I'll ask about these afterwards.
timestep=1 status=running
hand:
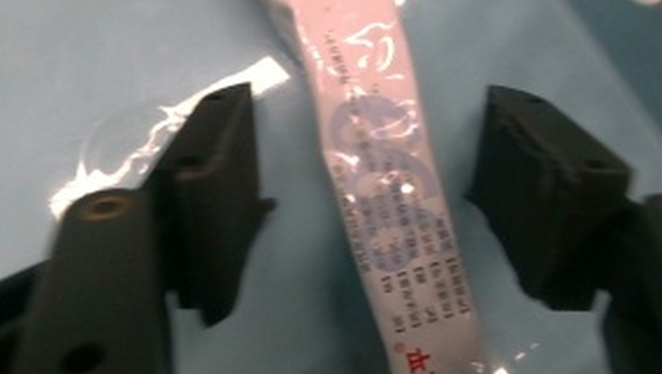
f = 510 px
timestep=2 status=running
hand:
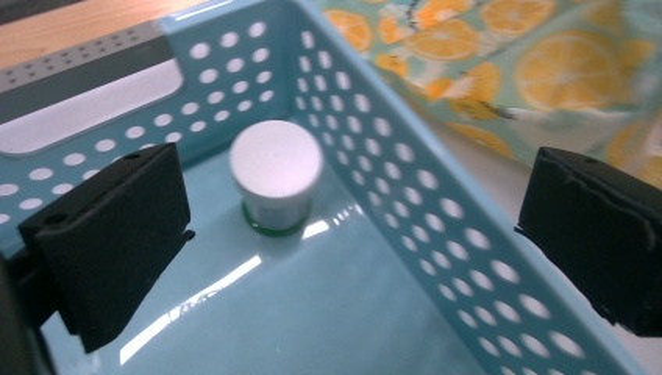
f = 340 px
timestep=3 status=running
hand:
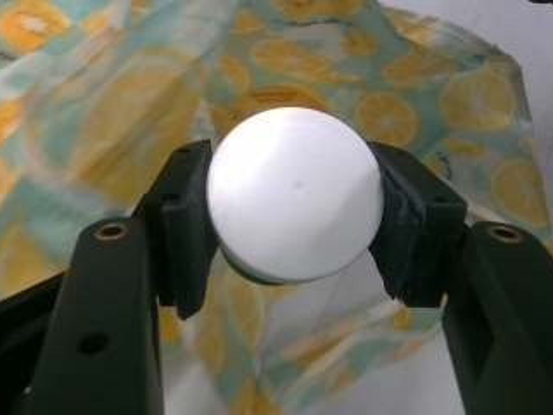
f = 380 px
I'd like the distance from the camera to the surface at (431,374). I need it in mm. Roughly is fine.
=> The z-distance from the camera to the surface at (431,374) is 210 mm.
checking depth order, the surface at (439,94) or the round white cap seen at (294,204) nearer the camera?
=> Of the round white cap seen at (294,204) and the surface at (439,94), the one nearer the lens is the round white cap seen at (294,204).
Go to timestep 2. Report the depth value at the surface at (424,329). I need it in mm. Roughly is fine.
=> Along the camera's viewing axis, the surface at (424,329) is 178 mm out.
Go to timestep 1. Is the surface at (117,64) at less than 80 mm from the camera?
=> nope
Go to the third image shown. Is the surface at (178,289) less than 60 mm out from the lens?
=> nope
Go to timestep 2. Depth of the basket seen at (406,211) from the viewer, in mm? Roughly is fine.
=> Measured from the camera, the basket seen at (406,211) is 164 mm away.
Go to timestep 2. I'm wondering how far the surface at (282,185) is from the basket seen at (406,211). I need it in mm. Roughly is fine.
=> Between the basket seen at (406,211) and the surface at (282,185), the distance is 61 mm.
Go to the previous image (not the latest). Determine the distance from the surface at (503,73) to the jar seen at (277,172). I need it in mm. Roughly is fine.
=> The distance from the surface at (503,73) to the jar seen at (277,172) is 133 mm.
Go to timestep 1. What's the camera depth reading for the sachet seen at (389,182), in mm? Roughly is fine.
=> Seen from the camera, the sachet seen at (389,182) lies at a depth of 90 mm.
